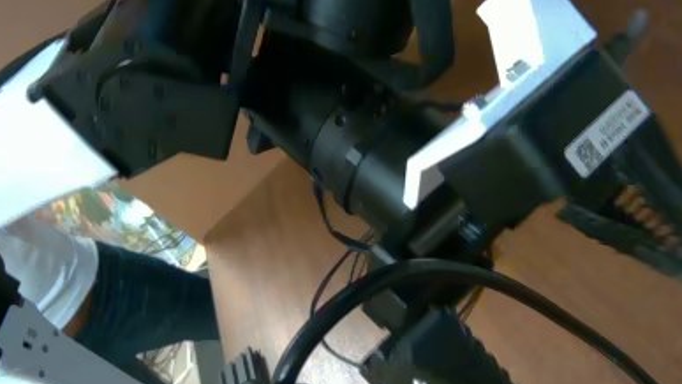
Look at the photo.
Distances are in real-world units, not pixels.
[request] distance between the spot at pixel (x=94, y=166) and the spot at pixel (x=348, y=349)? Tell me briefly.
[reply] Around 0.465 m.
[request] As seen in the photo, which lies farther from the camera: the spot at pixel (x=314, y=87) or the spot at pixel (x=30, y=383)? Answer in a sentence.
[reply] The more distant is the spot at pixel (x=30, y=383).
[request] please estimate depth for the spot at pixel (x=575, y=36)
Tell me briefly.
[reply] 0.157 m or so.
